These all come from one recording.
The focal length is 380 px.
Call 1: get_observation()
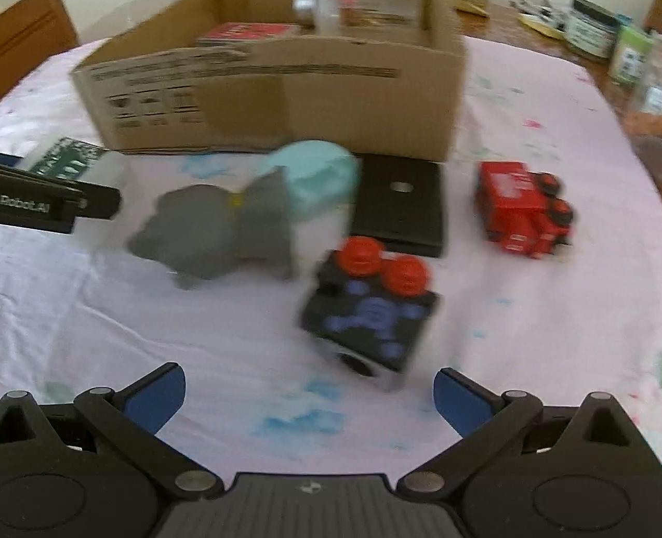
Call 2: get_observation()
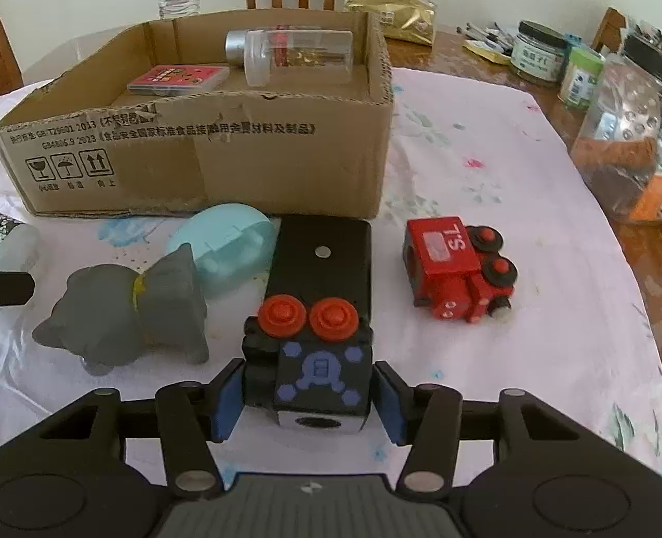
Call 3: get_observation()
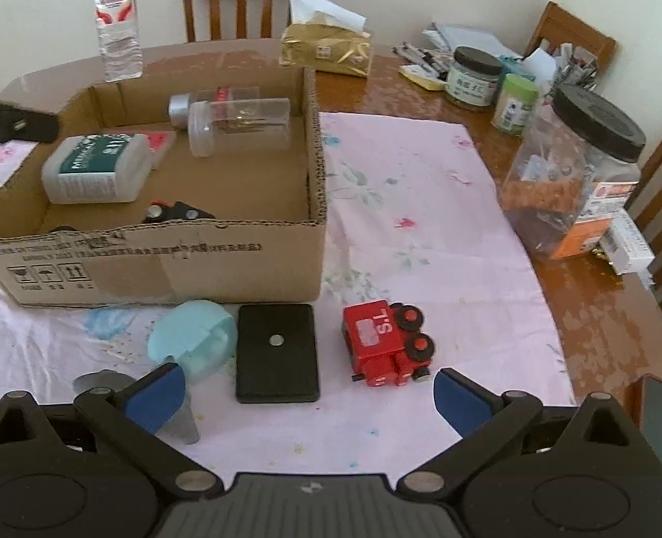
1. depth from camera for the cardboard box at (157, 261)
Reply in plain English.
Estimated at 8.3 inches.
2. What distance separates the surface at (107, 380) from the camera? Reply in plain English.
Approximately 6.9 inches.
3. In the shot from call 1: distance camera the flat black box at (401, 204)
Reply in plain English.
7.9 inches from the camera.
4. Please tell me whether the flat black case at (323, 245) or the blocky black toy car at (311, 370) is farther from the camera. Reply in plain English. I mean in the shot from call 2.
I'd go with the flat black case.
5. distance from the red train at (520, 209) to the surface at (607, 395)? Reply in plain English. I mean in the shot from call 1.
Straight line: 4.7 inches.
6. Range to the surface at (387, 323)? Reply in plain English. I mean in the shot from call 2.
Close to 7.2 inches.
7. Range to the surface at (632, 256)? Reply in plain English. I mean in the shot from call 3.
Around 11.3 inches.
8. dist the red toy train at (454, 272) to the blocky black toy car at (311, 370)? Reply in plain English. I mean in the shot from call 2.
Looks like 3.3 inches.
